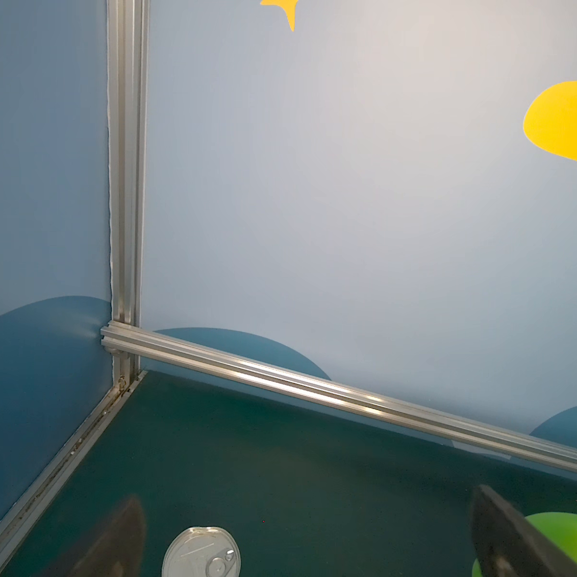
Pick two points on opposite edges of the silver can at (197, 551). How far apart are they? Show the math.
Actual span ~ 6.8 cm
Opposite edges: (166, 551), (238, 551)
Apparent span = 238 - 166 = 72 px
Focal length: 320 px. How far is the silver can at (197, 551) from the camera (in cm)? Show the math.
Distance = focal length * actual span / apparent span = 320 * 6.8 / 72 = 30.2 cm
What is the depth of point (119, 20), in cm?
35.7
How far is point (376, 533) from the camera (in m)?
0.448
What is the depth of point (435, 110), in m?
0.393
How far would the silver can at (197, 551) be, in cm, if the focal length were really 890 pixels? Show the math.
Distance = focal length * actual span / apparent span = 890 * 6.8 / 72 = 84.1 cm
